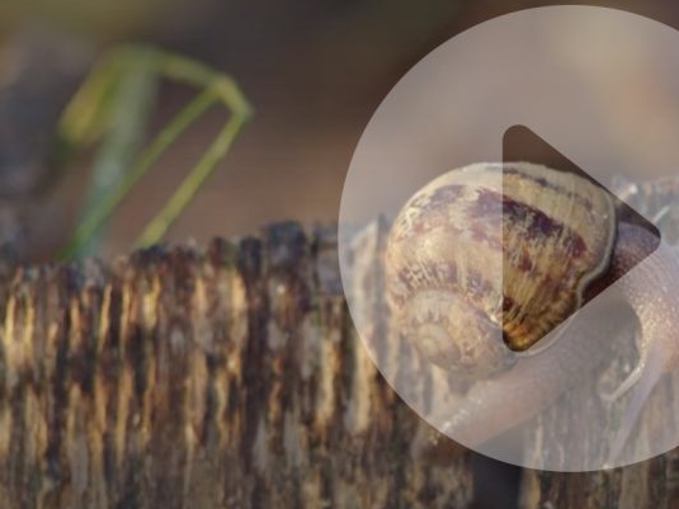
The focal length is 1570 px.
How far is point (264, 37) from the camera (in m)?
0.26
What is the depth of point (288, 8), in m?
0.25
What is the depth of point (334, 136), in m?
0.25
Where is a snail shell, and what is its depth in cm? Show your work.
Location: (495, 262)
Edges: (396, 323), (606, 191)
Apparent size = √((606 − 396)² + (323 − 191)²) = 248 px
Real size ≈ 3.0 cm
Depth = focal length × real size ÷ apparent size = 1570 × 3.0 ÷ 248 = 19.0 cm
